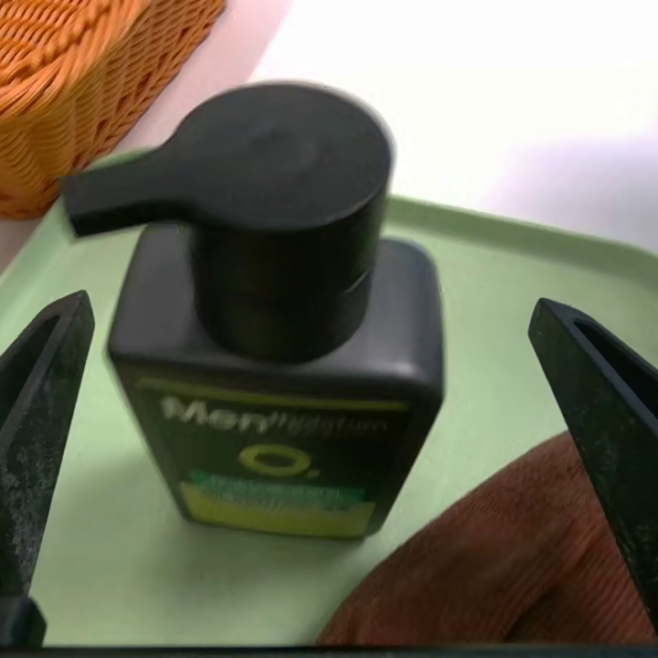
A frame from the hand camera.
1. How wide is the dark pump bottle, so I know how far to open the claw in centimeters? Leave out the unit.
6.5
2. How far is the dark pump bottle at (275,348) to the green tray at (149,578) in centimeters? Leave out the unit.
11.4
